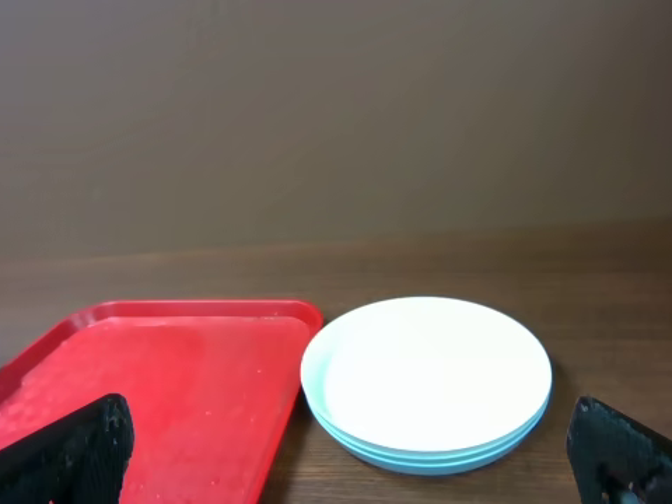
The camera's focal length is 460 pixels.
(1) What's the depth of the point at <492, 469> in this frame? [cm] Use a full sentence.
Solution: The z-distance from the camera to the point at <492, 469> is 28.0 centimetres.
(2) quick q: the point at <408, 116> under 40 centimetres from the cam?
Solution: No.
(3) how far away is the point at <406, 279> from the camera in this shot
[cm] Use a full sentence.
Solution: The point at <406, 279> lies at roughly 51.3 centimetres from the camera.
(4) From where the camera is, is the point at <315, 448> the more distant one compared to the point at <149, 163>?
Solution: No.
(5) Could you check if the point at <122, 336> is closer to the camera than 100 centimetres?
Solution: Yes.
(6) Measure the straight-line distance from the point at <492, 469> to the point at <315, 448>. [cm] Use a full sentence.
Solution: The segment joining the point at <492, 469> and the point at <315, 448> has a length of 11.7 centimetres.
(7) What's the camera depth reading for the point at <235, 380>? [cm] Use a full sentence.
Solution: The distance from the camera to the point at <235, 380> is 38.8 centimetres.
